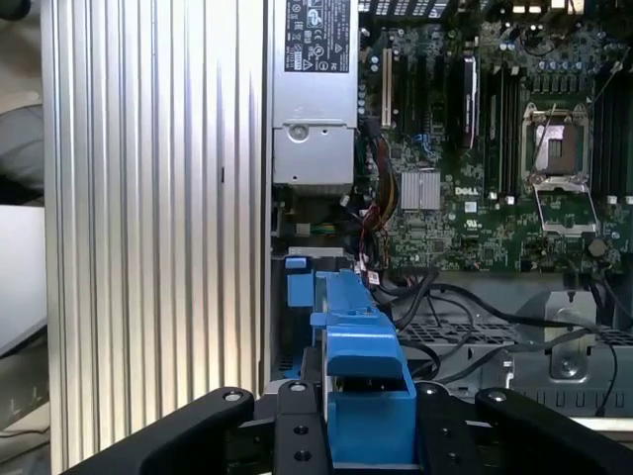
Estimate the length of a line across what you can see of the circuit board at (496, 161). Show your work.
Real span ≈ 28.0 cm
Opposite edges: (496, 23), (496, 270)
Span in pixels = 270 - 23 = 247 px
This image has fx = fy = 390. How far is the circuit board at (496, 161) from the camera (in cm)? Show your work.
Distance = focal length × real span / span in pixels = 390 × 28.0 / 247 = 44.2 cm
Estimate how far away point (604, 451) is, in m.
0.08
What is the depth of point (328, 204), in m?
0.44
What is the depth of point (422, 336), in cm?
40.2
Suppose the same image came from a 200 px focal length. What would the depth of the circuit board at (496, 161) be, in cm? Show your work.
Distance = focal length × real span / span in pixels = 200 × 28.0 / 247 = 22.7 cm
